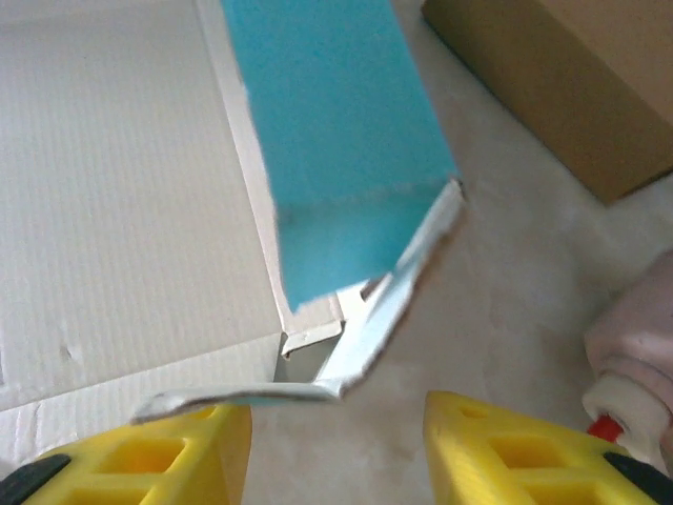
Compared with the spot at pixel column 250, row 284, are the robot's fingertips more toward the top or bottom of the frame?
bottom
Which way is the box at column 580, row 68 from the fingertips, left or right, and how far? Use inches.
right 4.3
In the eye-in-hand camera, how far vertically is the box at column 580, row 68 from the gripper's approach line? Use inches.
up 2.7
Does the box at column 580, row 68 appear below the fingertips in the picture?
no
